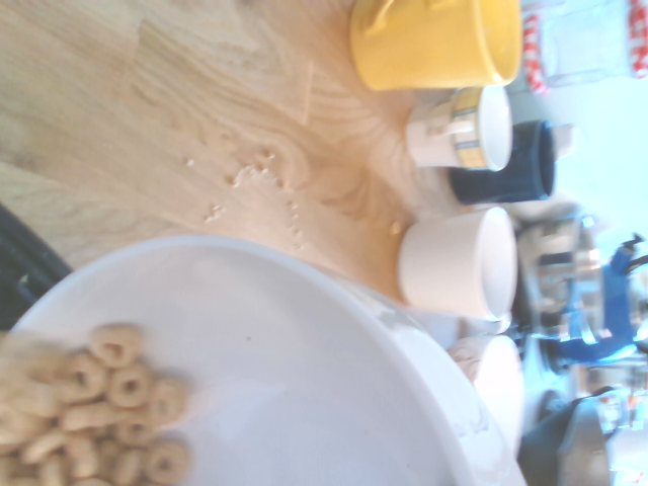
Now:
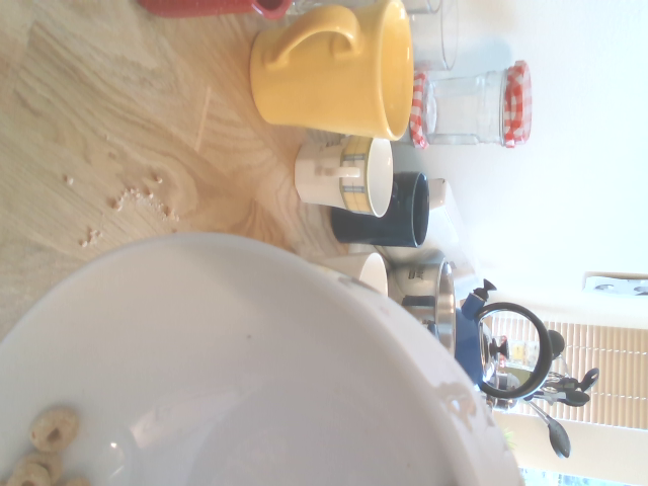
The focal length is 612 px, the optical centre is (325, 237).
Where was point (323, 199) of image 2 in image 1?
[437, 160]
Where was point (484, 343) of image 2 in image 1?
[636, 300]
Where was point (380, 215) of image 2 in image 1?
[499, 168]
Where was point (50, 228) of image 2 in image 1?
[177, 206]
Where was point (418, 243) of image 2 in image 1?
[548, 195]
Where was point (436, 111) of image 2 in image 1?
[556, 52]
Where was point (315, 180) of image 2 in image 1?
[427, 141]
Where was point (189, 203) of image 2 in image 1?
[302, 175]
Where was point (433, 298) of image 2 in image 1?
[572, 254]
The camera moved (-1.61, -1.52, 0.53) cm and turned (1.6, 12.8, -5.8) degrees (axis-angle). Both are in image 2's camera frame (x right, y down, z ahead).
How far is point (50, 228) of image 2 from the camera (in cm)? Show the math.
Same point in image 1: (177, 206)
Lens distortion: small
Without the rotation = (177, 206) rotated by (-1.6, -12.8, 5.8) degrees = (25, 198)
Disparity in y = 198 − 228 = -30 px
Pixels from centre = 198 − 237 = -39 px
Depth = (focal length × move down − pixels from centre × move ahead) / disparity = (612 × (-1.52) − (-39) × 0.53) / (-30) = (-930.24 − (-20.67)) / (-30) = -909.57 / (-30) = 30.3 cm
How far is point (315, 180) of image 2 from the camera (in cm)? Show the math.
Same point in image 1: (427, 141)
Lens distortion: small
Without the rotation = (427, 141) rotated by (-1.6, -12.8, 5.8) degrees = (298, 163)
Disparity in x = 298 − 315 = -17 px
Pixels from centre = 298 − 325 = -27 px
Depth = (focal length × move right − pixels from centre × move ahead) / disparity = (612 × (-1.61) − (-27) × 0.53) / (-17) = (-985.32 − (-14.31)) / (-17) = -971.01 / (-17) = 57.1 cm
